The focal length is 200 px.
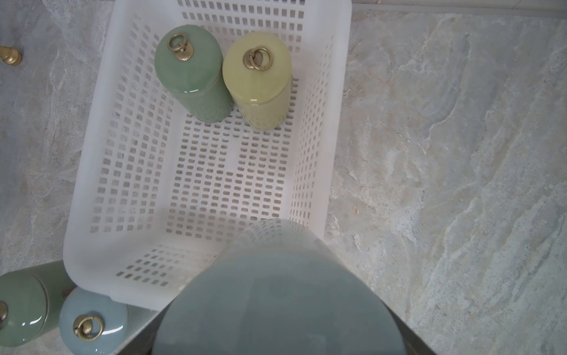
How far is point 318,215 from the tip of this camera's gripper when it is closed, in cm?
11.4

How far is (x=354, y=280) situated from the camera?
0.07 metres

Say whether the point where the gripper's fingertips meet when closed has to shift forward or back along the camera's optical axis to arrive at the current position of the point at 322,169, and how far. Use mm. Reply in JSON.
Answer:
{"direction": "forward", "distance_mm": 106}

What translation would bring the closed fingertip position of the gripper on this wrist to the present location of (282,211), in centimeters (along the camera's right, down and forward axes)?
(1.0, -1.5, 20.8)

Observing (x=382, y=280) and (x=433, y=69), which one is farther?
(x=433, y=69)

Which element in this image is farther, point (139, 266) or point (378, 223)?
point (378, 223)

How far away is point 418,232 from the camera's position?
29.1 centimetres

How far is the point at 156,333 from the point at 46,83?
0.52 m

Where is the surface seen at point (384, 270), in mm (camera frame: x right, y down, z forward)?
(160, 114, 290)

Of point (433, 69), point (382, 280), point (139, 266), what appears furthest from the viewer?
point (433, 69)

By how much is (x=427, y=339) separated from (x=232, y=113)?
42.3cm

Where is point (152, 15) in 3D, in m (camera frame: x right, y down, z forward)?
(-0.159, -0.208, 0.259)

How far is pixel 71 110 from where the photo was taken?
1.138ft

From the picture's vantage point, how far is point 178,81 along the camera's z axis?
0.23 meters

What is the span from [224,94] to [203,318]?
0.26m

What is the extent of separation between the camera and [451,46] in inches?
12.24

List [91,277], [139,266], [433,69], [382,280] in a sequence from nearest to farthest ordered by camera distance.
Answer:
1. [91,277]
2. [139,266]
3. [382,280]
4. [433,69]

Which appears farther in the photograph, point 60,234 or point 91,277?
point 60,234

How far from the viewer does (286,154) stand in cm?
31.3

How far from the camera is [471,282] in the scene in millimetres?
282

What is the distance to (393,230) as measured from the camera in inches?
11.56

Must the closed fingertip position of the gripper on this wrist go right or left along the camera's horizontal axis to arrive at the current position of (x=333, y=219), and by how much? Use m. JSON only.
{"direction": "right", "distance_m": 0.087}

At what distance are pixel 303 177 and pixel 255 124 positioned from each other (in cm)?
10.5

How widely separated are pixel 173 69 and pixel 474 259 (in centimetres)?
46.3

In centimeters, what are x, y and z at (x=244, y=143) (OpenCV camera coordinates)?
(-5.0, -6.5, 32.2)

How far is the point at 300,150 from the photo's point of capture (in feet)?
0.95

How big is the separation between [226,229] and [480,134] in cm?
40.6
